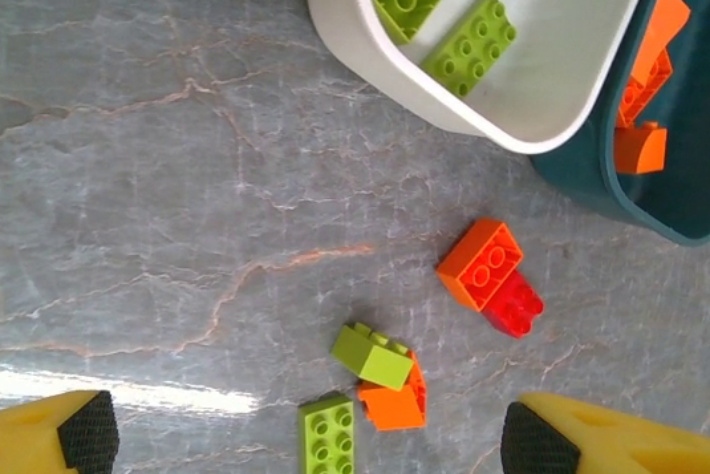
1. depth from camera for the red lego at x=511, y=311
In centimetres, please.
about 33.4 centimetres
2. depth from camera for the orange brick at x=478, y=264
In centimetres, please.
about 31.4 centimetres
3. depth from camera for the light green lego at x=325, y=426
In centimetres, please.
about 29.4 centimetres
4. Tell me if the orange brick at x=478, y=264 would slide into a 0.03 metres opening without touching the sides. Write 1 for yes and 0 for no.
0
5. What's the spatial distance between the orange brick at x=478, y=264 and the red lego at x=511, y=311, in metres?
about 0.046 metres
